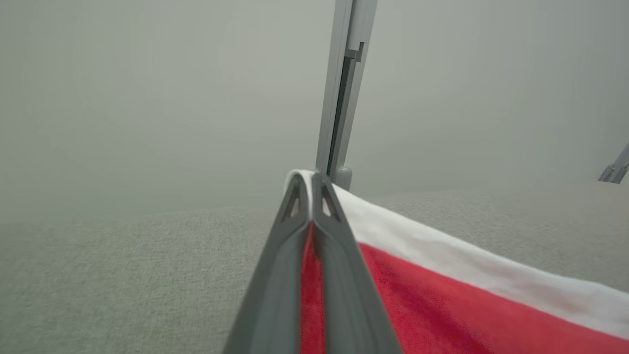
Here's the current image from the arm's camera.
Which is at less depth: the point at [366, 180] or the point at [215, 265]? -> point at [215, 265]
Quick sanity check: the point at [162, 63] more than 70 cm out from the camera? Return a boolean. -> false
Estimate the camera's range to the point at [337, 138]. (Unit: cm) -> 56
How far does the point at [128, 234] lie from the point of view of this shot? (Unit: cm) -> 24
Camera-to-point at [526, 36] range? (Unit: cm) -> 53
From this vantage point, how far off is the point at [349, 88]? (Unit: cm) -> 52
